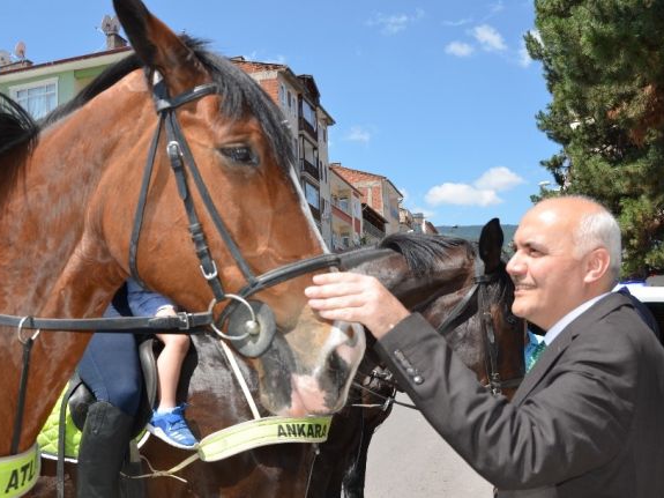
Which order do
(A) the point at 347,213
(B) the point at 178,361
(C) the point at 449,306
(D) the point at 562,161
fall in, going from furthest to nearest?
(A) the point at 347,213
(D) the point at 562,161
(C) the point at 449,306
(B) the point at 178,361

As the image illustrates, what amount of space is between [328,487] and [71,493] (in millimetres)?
1709

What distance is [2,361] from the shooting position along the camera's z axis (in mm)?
1850

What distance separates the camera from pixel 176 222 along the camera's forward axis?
5.95 feet

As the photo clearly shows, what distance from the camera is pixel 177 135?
184 cm

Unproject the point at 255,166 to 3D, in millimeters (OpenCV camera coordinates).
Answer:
(-211, -227, 1840)

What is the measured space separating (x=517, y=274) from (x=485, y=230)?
2410 millimetres

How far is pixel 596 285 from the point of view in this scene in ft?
6.03

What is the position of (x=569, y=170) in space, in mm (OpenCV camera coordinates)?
(5820, -1922, 16348)

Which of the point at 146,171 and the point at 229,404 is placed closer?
the point at 146,171

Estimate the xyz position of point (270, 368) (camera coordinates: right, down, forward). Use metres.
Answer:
(-0.16, 0.32, 1.77)

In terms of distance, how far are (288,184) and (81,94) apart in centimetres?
76

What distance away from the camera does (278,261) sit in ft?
5.87

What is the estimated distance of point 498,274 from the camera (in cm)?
436

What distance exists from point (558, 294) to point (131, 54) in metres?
1.46

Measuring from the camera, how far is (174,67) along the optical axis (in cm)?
188

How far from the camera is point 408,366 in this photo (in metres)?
1.53

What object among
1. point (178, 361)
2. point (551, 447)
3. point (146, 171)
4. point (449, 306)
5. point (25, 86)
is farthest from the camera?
point (25, 86)

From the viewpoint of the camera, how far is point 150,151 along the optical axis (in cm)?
184

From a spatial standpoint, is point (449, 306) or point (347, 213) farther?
point (347, 213)

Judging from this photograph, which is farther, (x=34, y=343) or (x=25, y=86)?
(x=25, y=86)

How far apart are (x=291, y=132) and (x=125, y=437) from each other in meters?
1.52

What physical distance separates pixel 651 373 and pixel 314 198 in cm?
4354
